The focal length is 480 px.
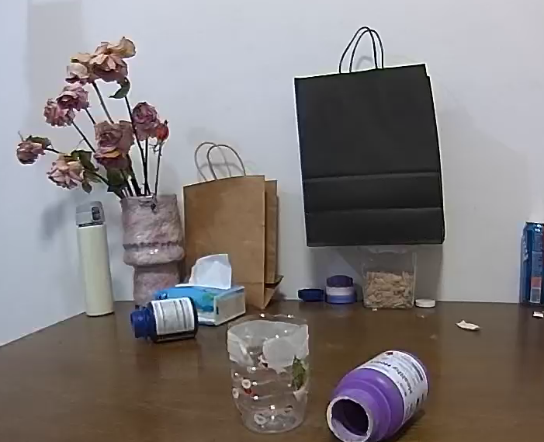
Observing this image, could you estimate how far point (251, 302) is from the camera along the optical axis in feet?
3.010

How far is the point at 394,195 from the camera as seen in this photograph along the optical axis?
0.824 m

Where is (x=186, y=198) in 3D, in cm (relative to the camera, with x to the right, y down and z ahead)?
(-18.4, -5.1, 103.3)

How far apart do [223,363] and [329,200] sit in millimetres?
388

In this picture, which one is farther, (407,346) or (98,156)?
(98,156)

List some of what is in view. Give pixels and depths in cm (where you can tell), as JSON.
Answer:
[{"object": "purple bottle", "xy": [378, 401], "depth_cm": 34.1}, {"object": "tissue box", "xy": [213, 296], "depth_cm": 79.0}, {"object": "clear cup", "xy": [268, 373]}, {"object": "blue bottle", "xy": [166, 318], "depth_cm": 70.6}, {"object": "wooden table", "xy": [504, 426], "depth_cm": 36.9}]

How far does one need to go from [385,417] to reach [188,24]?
97.6cm

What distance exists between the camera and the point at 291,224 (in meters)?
1.009

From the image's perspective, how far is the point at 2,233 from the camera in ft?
3.981

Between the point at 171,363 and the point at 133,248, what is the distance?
424 millimetres

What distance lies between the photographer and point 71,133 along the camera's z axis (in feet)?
3.715

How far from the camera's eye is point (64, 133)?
44.85 inches

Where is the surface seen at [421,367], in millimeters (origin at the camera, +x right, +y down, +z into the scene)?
(135, 123, 395)

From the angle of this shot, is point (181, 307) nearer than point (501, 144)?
Yes

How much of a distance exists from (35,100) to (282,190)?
72.5 centimetres

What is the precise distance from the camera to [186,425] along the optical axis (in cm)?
40.8

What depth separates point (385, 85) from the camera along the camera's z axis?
826mm

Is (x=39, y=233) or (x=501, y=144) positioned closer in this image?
(x=501, y=144)
